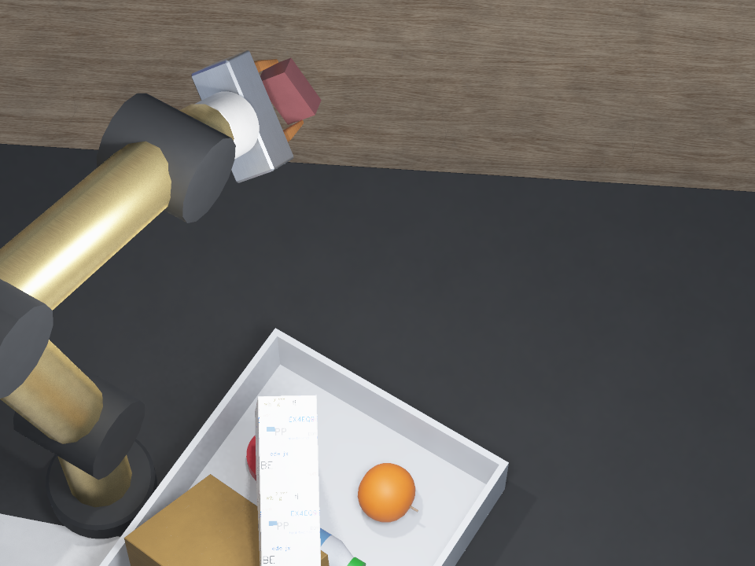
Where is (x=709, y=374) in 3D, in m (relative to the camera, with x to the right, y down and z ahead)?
(0.377, 0.104, 2.176)

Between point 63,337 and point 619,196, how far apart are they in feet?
2.218

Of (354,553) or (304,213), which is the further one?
(304,213)

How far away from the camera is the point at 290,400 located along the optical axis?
185.9cm

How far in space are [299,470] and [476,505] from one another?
0.835ft

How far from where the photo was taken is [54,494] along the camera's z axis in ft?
6.790

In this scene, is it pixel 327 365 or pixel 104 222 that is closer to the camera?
pixel 104 222

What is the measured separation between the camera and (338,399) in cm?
215.7

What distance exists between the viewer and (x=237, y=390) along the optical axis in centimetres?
208.3

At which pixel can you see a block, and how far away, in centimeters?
(290, 91), 201.4 centimeters

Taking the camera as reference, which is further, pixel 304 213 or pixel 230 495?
pixel 304 213

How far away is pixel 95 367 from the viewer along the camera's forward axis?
2.181 metres

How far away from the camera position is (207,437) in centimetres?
207.2

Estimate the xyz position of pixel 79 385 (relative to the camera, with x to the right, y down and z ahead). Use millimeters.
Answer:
(-282, 97, 1809)

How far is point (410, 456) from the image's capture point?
2.125 m

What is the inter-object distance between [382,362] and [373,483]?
18.6 centimetres

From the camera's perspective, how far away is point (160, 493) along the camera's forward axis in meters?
2.027

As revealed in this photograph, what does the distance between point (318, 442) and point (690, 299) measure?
46.6 cm
